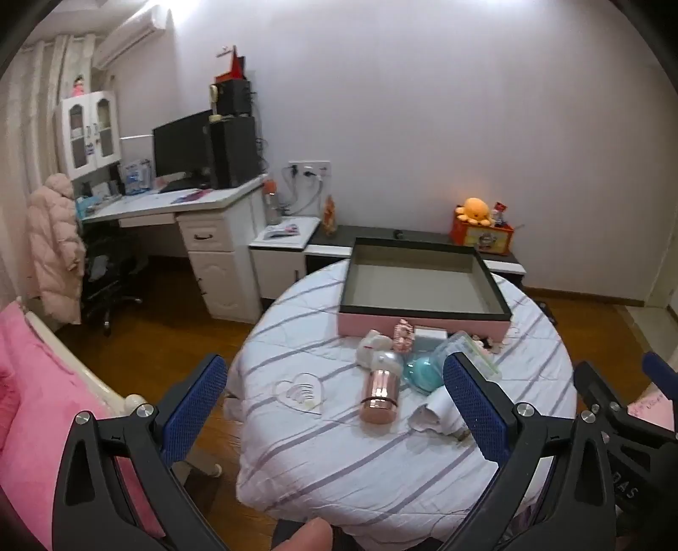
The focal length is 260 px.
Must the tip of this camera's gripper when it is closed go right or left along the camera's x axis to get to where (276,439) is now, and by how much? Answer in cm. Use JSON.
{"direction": "left", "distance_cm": 6.5}

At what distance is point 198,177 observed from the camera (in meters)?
1.40

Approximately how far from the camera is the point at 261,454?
0.25 metres

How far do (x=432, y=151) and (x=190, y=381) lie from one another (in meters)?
1.50

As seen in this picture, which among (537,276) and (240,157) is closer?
(240,157)

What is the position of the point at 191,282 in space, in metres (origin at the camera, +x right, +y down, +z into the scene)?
(-1.089, 0.022, 1.812)

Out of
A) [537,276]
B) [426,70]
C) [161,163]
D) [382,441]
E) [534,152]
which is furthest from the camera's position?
[537,276]

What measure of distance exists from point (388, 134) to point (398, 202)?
1.319 feet

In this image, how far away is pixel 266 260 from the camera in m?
1.34

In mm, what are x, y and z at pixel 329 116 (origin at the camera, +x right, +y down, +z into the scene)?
(-16, -891, 1231)

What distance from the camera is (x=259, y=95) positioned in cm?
120.0

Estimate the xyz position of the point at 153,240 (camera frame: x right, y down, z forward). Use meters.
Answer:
(-1.642, -0.351, 1.970)

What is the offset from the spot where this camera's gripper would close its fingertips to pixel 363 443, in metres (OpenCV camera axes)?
(0.036, 0.153, 0.123)

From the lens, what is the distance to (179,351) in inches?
49.16

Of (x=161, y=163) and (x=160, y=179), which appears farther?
(x=160, y=179)

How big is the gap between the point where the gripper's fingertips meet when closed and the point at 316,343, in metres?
0.27

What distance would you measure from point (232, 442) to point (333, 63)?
1863 mm

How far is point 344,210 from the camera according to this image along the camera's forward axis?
1519mm

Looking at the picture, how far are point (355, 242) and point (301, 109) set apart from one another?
3.655ft

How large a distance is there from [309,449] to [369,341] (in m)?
0.16

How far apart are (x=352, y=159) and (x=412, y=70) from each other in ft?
2.07

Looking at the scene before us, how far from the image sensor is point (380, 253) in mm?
569

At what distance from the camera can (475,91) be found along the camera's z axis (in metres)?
0.98

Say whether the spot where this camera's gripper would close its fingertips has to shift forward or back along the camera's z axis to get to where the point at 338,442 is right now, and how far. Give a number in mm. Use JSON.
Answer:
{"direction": "forward", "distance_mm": 126}

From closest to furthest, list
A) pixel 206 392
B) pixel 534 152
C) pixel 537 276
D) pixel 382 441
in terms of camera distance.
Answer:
pixel 206 392 < pixel 382 441 < pixel 534 152 < pixel 537 276

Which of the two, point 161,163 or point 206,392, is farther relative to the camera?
point 161,163

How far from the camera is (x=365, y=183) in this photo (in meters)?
1.41
